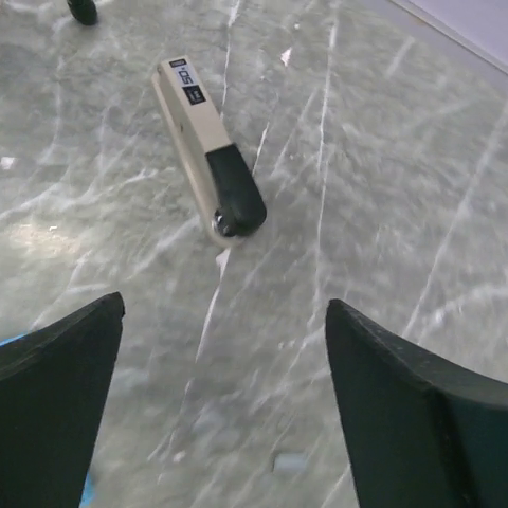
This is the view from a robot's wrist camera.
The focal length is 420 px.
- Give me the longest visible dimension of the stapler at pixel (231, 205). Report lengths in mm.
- roughly 144mm
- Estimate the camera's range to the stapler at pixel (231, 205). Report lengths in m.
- roughly 0.291m
